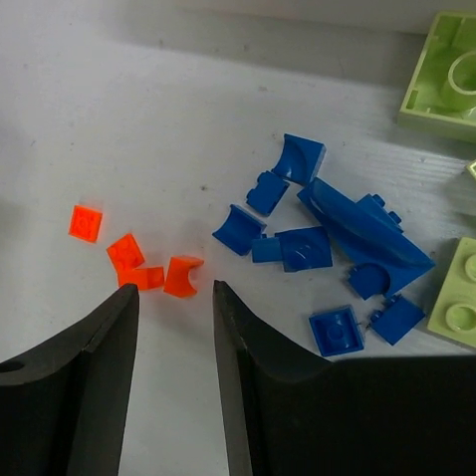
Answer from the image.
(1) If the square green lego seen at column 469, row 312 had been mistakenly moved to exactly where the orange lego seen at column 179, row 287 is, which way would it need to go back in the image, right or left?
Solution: right
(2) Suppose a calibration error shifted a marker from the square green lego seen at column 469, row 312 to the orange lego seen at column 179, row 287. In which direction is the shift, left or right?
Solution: left
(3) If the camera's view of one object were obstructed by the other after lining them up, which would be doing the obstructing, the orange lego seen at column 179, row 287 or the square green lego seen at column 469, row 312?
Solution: the square green lego
